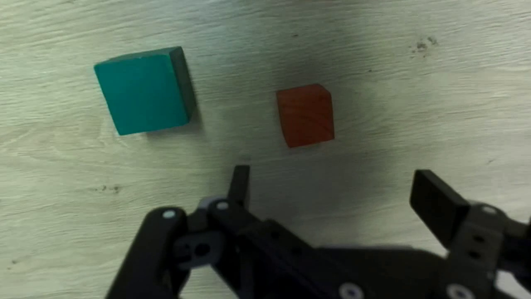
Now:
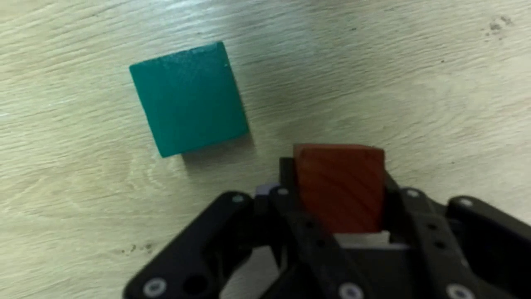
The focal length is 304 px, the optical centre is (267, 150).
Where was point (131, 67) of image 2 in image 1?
[96, 65]
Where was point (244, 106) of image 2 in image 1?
[196, 90]
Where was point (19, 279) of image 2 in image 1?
[18, 200]
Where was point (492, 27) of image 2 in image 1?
[418, 46]
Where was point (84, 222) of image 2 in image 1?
[66, 166]
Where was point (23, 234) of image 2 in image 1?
[18, 169]
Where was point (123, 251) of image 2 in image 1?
[96, 190]
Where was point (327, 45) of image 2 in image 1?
[271, 47]
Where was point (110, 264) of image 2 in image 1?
[87, 198]
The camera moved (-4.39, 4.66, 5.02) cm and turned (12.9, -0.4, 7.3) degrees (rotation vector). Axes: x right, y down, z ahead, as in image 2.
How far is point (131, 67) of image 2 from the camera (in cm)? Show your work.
Same point in image 1: (96, 65)
Lens distortion: small
With the camera's turn undone = (96, 65) rotated by (-12.9, 0.4, -7.3) degrees = (99, 157)
Parallax in y = 157 − 67 = 90 px
Pixels from centre = 157 − 150 = 7 px
Depth = (focal length × move down − pixels from centre × move ahead) ÷ parallax = (304 × 4.66 − 7 × 5.02) ÷ 90 = (1416.64 − 35.14) ÷ 90 = 1381.5 ÷ 90 = 15.3 cm
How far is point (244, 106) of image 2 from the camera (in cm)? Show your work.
Same point in image 1: (196, 90)
Lens distortion: small
With the camera's turn undone = (196, 90) rotated by (-12.9, 0.4, -7.3) degrees = (197, 168)
Parallax in y = 168 − 106 = 62 px
Pixels from centre = 168 − 150 = 18 px
Depth = (focal length × move down − pixels from centre × move ahead) ÷ parallax = (304 × 4.66 − 18 × 5.02) ÷ 62 = (1416.64 − 90.36) ÷ 62 = 1326.28 ÷ 62 = 21.4 cm
